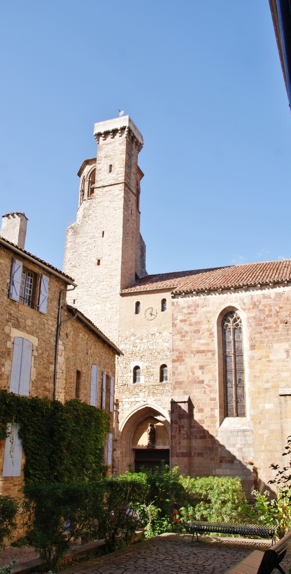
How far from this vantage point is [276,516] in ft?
38.4

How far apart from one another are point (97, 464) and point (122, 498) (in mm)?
6295

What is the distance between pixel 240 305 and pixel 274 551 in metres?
13.7

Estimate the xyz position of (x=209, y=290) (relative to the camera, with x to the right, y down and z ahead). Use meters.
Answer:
(2.63, 0.14, 19.09)

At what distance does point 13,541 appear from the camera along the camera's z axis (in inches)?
417

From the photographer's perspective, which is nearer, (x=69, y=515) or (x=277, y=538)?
(x=69, y=515)

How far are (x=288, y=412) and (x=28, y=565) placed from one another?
36.1ft

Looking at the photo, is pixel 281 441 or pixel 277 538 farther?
pixel 281 441

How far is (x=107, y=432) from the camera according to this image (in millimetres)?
16891

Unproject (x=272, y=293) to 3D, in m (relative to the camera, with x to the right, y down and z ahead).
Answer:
(4.94, 0.24, 18.09)

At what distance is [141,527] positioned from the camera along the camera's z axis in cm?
1155

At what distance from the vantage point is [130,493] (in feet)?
31.6

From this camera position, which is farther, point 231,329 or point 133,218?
point 133,218

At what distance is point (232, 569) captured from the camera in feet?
17.9

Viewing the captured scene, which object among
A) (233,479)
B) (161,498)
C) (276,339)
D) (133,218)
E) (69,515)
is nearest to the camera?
(69,515)

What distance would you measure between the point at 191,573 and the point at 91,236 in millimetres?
23210

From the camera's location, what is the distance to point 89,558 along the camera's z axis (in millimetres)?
8242

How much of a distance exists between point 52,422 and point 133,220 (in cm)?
1917

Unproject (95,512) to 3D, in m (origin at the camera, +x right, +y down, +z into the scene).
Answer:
(-0.85, 3.84, 7.96)

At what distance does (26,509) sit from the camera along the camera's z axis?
7727 mm

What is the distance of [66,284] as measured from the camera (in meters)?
14.9

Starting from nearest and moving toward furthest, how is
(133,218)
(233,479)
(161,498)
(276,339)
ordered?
(161,498)
(233,479)
(276,339)
(133,218)

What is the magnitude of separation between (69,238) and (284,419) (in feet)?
59.6
